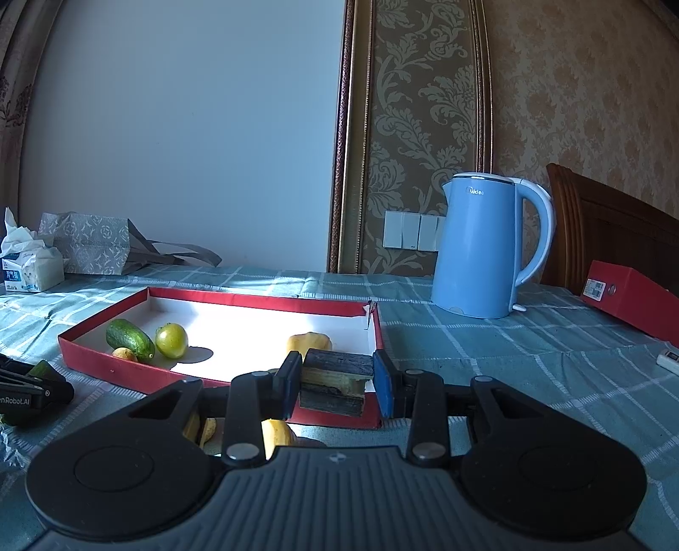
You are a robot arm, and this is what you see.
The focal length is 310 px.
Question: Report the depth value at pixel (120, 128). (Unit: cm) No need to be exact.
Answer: 74 centimetres

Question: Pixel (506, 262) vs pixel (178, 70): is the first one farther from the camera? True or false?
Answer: false

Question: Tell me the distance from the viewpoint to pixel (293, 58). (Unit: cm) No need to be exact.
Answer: 69 centimetres

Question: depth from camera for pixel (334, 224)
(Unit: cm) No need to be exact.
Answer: 74 centimetres

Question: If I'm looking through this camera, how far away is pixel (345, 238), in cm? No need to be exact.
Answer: 75 centimetres

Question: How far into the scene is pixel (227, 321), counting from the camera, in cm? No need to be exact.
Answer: 38 centimetres

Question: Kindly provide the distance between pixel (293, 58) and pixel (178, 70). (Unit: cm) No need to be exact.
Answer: 35 centimetres

